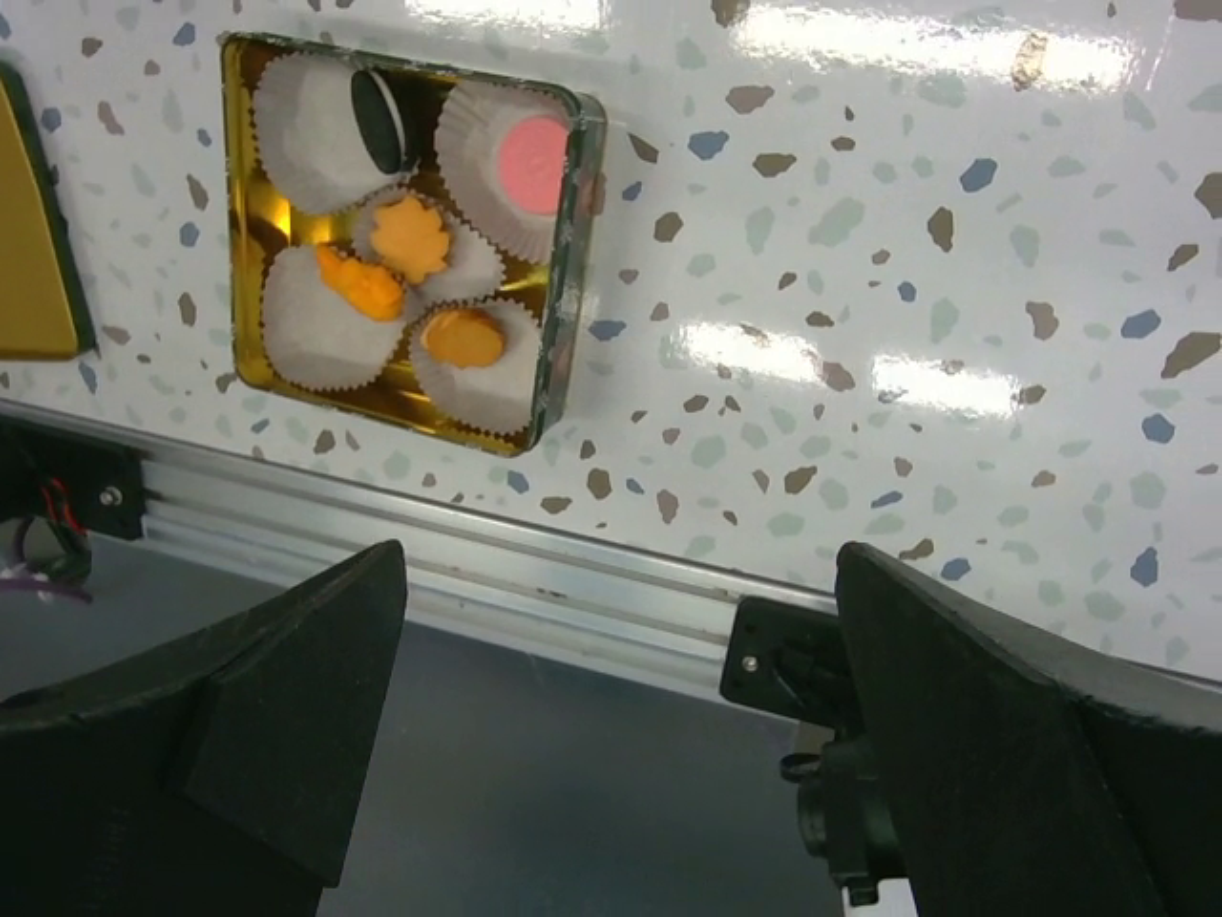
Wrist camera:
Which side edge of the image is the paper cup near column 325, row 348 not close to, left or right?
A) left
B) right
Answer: B
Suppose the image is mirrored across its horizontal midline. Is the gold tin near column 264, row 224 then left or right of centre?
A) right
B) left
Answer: B
